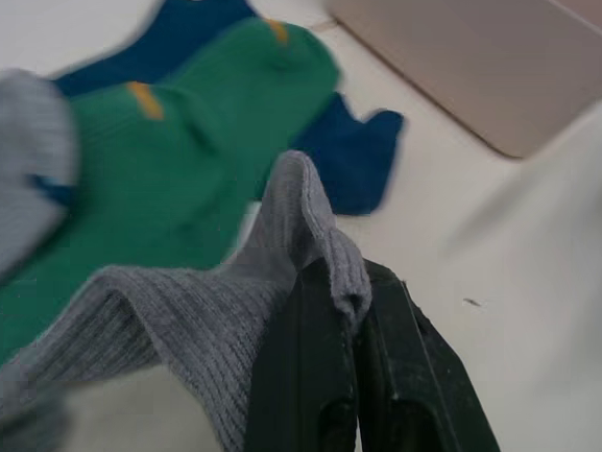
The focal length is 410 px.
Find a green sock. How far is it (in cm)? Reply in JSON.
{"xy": [179, 151], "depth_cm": 22.2}
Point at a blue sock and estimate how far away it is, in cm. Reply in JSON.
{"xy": [351, 151], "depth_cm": 25.8}
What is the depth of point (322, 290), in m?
0.069
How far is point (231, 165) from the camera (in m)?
0.235
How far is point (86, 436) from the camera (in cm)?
15.3
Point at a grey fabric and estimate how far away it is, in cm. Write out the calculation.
Pixel: (22, 131)
Opposite edges: (23, 71), (23, 259)
Apparent size = 259 - 71 = 188 px
Physical size ≈ 8.2 cm
Distance = focal length · physical size / apparent size = 410 · 8.2 / 188 = 17.9 cm
